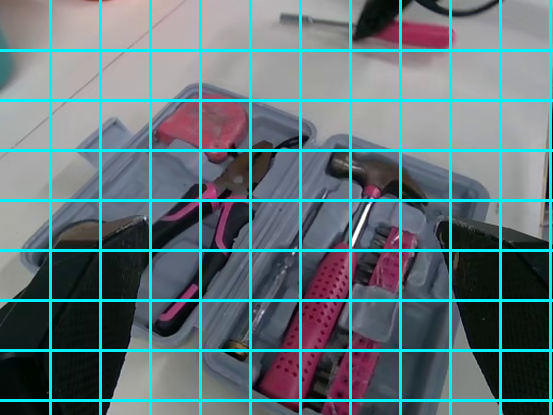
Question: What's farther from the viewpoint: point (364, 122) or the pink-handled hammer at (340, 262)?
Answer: Point (364, 122).

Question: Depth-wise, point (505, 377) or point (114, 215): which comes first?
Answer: Point (505, 377).

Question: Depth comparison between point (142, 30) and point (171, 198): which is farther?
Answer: Point (142, 30).

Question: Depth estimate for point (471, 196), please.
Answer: 299 millimeters.

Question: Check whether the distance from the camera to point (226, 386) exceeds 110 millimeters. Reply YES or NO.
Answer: YES.

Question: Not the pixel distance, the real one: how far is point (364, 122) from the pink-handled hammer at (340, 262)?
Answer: 152 millimeters.

